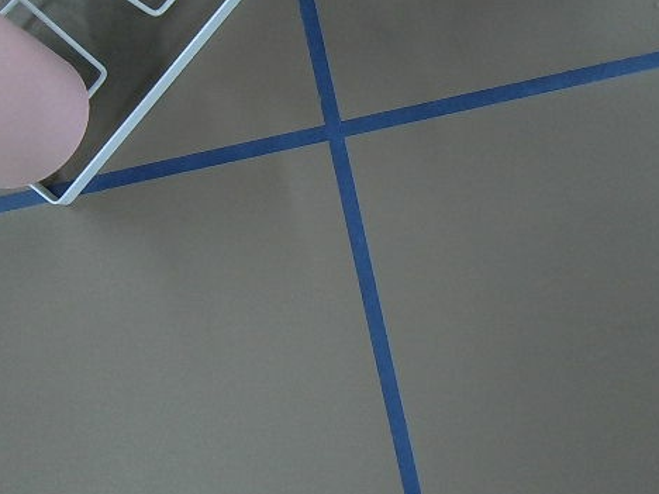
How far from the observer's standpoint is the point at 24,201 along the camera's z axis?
0.410 meters

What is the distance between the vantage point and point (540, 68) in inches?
15.13

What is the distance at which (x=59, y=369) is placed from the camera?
410mm

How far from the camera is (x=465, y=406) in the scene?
1.285ft

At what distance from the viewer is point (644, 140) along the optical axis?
380 mm

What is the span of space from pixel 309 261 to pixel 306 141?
0.238ft

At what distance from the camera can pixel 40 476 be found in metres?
0.413

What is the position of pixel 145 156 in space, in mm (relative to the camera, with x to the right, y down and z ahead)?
(-112, -55, 404)

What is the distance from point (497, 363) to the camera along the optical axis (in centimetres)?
39.0

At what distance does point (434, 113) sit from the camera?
15.35 inches

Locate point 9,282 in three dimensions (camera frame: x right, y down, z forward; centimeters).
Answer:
(-19.6, 2.1, 41.2)

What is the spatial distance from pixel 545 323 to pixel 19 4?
375 millimetres

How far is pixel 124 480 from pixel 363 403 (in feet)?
0.499

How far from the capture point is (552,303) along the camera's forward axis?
0.386 m

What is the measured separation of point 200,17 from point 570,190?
0.813 feet

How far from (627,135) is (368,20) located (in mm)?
170

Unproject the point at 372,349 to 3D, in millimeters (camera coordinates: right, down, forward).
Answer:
(26, 62, 396)

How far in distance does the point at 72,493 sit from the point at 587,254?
1.123ft
